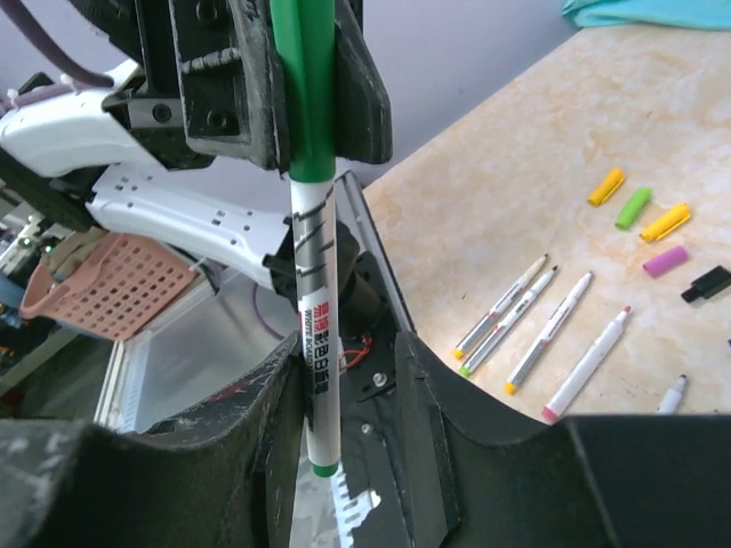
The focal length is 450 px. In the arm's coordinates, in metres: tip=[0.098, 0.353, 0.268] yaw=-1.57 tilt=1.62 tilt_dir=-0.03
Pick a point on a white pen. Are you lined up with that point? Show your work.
White pen: pixel (560, 316)
Where the gripper would land, going straight down: (559, 519)
Error right in the image: about 0.048 m
Error up in the image: about 0.148 m
Image right, in the arm's axes = (cos(yaw), sin(yaw)) = (cos(-1.57), sin(-1.57)) = (0.001, -1.000)
Image up, in the arm's axes = (-sin(yaw), cos(yaw)) = (1.000, 0.001)
Move = error right * image right + error up * image up = 0.048 * (0.001, -1.000) + 0.148 * (1.000, 0.001) = (0.148, -0.048) m
Goal = tip + move = (0.098, 0.353) + (0.148, -0.048) = (0.246, 0.305) m
Length of the move = sqrt(0.148^2 + (-0.048)^2) = 0.156 m
Lined up (within 0.02 m)? 0.156 >= 0.02, so no
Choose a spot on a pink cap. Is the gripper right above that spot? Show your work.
Pink cap: pixel (656, 267)
Where the gripper would land, going straight down: (559, 519)
Error right in the image: about 0.130 m
Error up in the image: about 0.163 m
Image right, in the arm's axes = (cos(yaw), sin(yaw)) = (cos(-1.57), sin(-1.57)) = (0.001, -1.000)
Image up, in the arm's axes = (-sin(yaw), cos(yaw)) = (1.000, 0.001)
Move = error right * image right + error up * image up = 0.130 * (0.001, -1.000) + 0.163 * (1.000, 0.001) = (0.163, -0.130) m
Goal = tip + move = (0.098, 0.353) + (0.163, -0.130) = (0.261, 0.223) m
Length of the move = sqrt(0.163^2 + (-0.130)^2) = 0.208 m
Lined up (within 0.02 m)? 0.208 >= 0.02, so no
